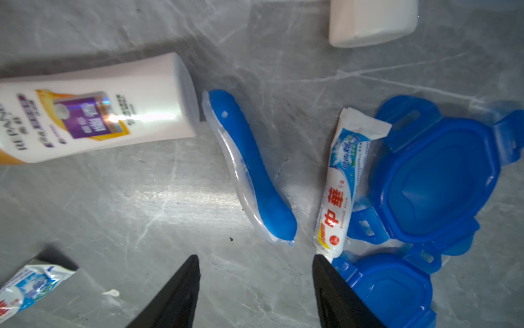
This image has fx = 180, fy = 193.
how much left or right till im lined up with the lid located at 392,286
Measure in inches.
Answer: right: 4.3 in
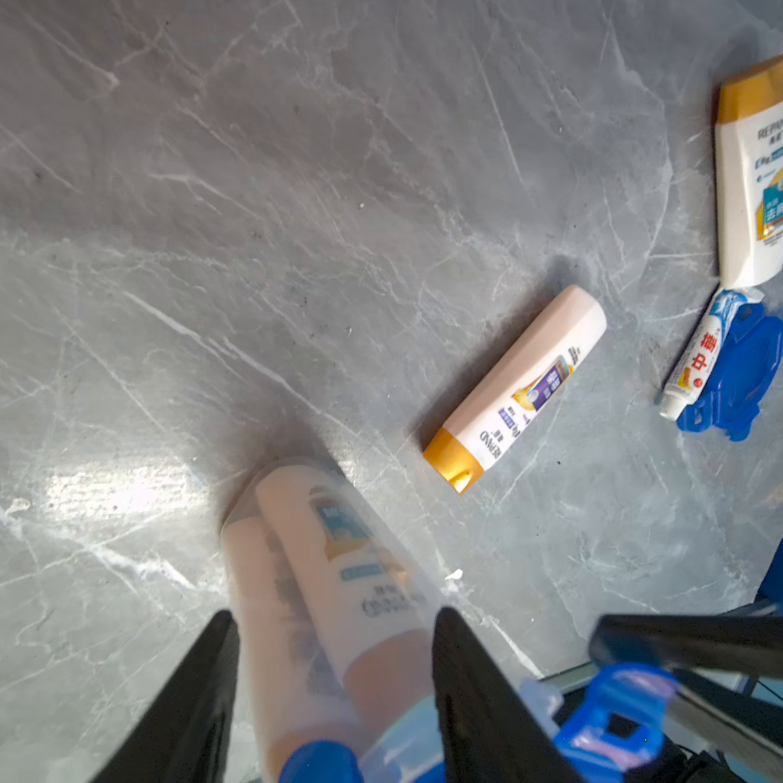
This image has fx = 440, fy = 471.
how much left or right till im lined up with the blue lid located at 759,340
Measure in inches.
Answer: right: 12.5 in
